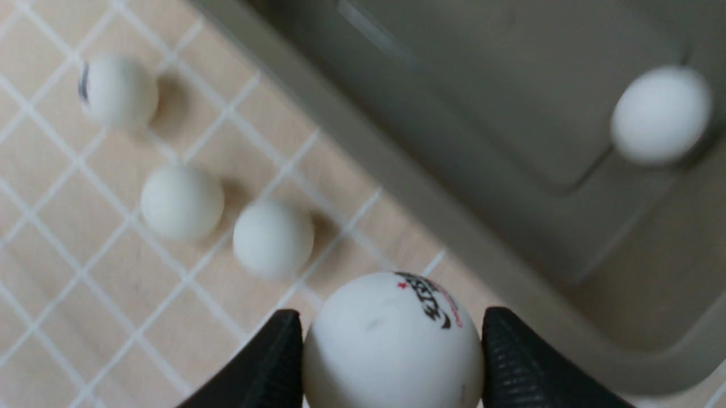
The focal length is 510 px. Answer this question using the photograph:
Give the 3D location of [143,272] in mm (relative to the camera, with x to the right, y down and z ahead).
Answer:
(-129, 33, 288)

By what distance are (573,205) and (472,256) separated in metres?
0.111

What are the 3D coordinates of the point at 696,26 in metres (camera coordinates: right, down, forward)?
(0.165, -0.096, 0.264)

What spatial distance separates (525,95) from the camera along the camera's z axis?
0.273 metres

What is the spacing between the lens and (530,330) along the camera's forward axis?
0.102m

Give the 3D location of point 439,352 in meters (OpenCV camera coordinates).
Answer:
(0.013, 0.027, 0.100)

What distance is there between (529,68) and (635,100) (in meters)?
0.057

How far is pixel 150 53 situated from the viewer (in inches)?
11.88

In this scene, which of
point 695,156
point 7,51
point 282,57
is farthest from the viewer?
point 7,51

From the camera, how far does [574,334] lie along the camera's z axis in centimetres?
17.4

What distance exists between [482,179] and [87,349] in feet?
0.771

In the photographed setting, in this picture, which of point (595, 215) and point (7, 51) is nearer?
point (595, 215)

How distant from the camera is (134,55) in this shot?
30.2cm

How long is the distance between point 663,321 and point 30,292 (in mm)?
318

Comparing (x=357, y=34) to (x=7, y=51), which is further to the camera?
(x=7, y=51)

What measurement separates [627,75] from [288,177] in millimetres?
186

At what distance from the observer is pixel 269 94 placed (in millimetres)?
290

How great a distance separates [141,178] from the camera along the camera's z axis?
0.966 feet

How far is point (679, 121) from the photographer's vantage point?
9.19 inches

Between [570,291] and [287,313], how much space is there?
18.3cm

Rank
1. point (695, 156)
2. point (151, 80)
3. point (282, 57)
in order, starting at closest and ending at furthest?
point (282, 57)
point (695, 156)
point (151, 80)

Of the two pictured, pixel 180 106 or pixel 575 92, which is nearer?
pixel 575 92

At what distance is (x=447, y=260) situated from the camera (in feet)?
0.883
